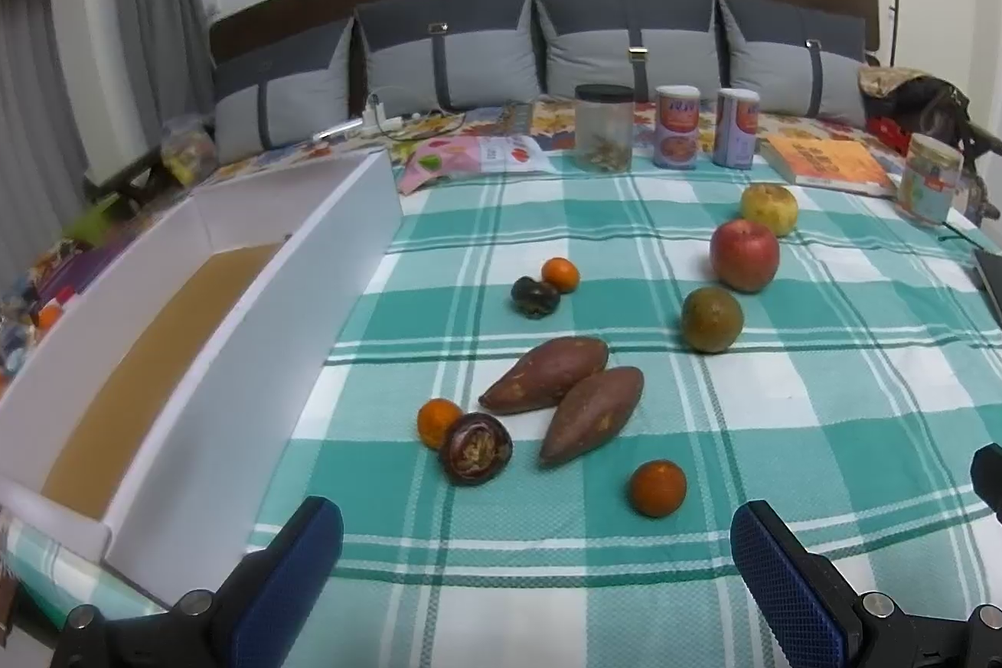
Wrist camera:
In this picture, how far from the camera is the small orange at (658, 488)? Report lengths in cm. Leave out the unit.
24.0
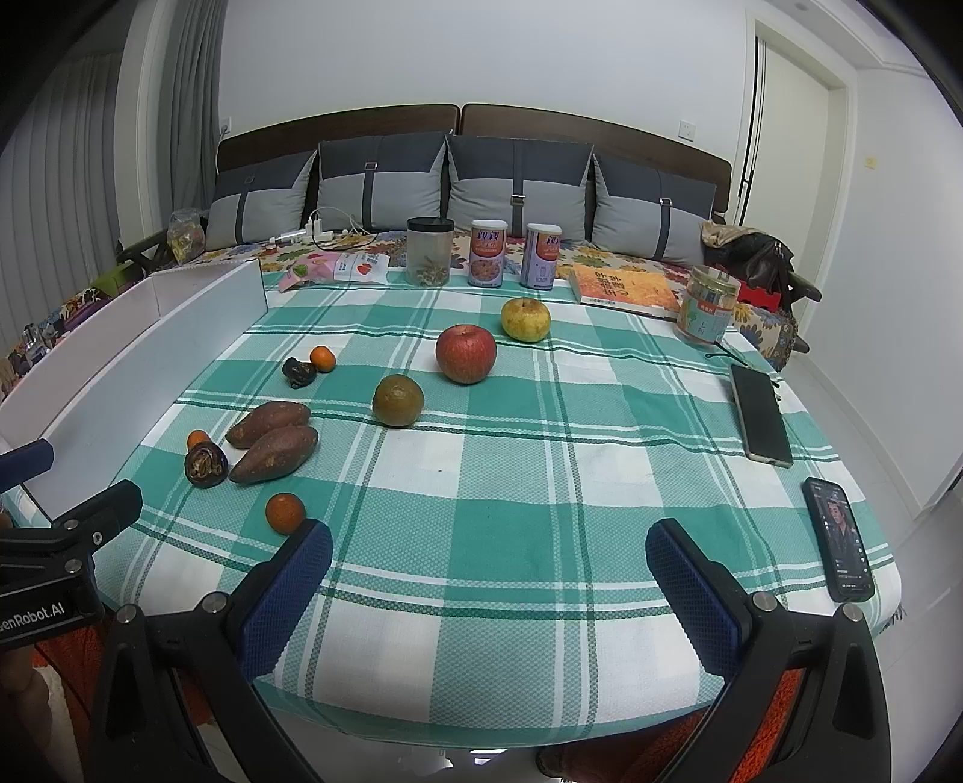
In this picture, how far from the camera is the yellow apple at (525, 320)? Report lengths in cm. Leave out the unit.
47.3
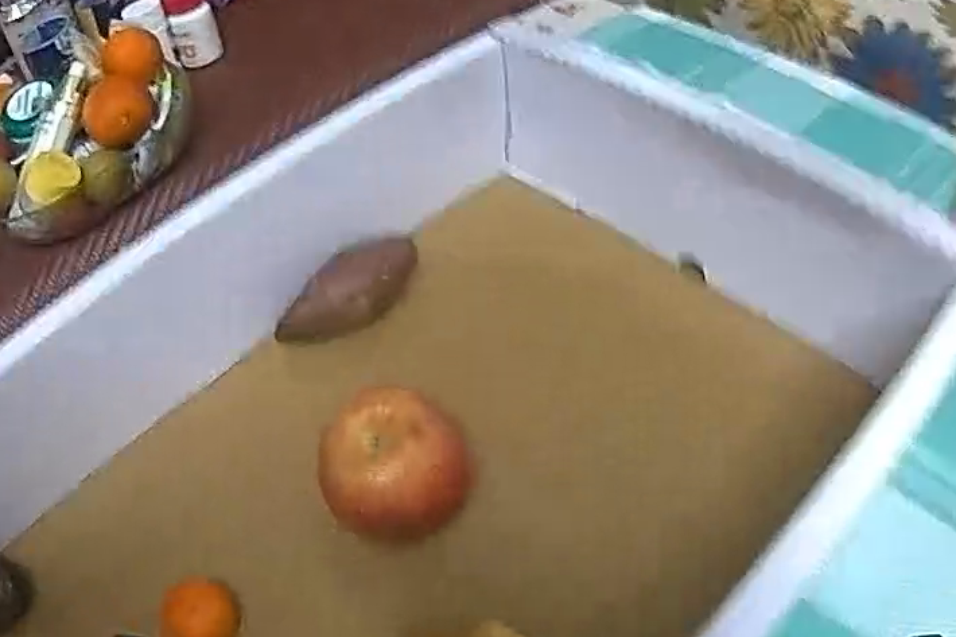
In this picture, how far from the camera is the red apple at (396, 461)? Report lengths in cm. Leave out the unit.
34.1
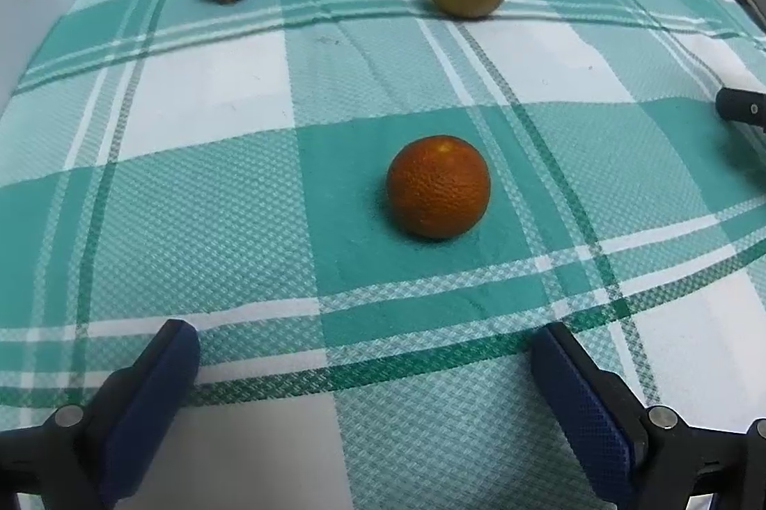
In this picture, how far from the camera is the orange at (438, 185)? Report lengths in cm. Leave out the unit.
12.0
